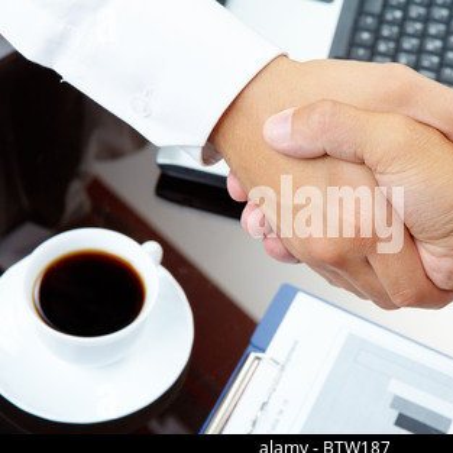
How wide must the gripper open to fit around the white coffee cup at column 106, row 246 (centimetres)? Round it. 9 centimetres
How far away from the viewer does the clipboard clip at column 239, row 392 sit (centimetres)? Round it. 76 centimetres
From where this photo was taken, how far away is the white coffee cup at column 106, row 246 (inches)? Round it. 30 inches
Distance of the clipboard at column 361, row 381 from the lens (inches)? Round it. 31 inches
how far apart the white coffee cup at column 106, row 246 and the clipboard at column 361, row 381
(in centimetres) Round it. 20 centimetres
